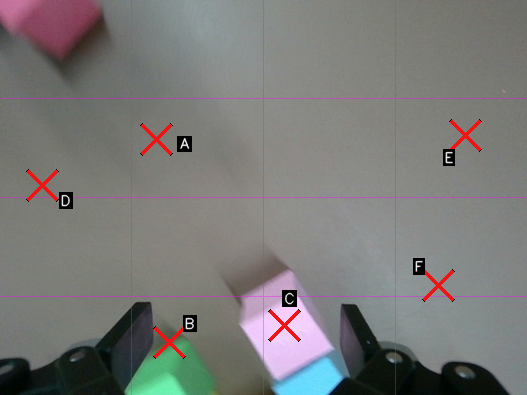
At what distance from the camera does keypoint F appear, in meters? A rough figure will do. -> 0.34
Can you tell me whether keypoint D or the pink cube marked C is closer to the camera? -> pink cube marked C
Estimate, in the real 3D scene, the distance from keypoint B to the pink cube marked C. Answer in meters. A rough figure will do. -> 0.15
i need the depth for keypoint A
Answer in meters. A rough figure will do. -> 0.31
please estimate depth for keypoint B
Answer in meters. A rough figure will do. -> 0.34
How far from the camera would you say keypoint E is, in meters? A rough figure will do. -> 0.32
